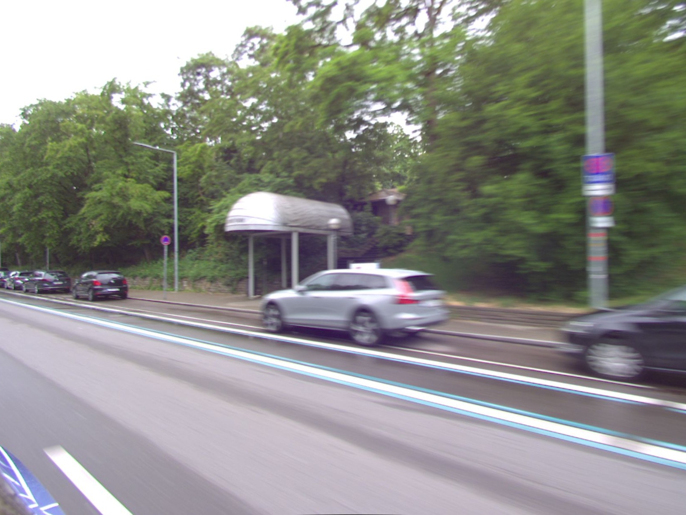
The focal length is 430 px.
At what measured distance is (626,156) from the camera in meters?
9.07

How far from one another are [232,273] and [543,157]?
16669mm

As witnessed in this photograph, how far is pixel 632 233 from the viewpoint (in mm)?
10634

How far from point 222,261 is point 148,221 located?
8.09 metres

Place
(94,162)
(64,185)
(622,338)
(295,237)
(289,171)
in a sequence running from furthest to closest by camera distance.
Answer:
(94,162) → (64,185) → (289,171) → (295,237) → (622,338)

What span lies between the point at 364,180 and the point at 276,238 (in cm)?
685

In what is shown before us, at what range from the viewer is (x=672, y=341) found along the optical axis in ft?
17.3

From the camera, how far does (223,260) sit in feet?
80.1

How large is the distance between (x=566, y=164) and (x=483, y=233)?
7.95 feet

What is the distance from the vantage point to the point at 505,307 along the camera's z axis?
428 inches

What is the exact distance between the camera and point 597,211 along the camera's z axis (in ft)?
32.1

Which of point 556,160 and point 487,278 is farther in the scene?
point 487,278

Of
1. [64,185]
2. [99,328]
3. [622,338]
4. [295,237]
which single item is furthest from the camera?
[64,185]

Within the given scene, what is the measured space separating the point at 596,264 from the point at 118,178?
2961 cm

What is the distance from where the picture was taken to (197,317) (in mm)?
14293

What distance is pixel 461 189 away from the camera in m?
11.2

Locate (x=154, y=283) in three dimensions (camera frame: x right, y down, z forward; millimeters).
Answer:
(-12323, 1619, 28436)

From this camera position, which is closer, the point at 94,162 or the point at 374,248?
the point at 374,248

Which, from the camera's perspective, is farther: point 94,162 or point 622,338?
point 94,162

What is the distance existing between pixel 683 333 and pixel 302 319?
6.70m

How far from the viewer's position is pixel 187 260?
2920cm

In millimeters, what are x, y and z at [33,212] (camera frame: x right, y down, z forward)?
(-22473, -3146, 31660)

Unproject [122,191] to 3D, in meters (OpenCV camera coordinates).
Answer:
(-13.91, -4.06, 27.44)
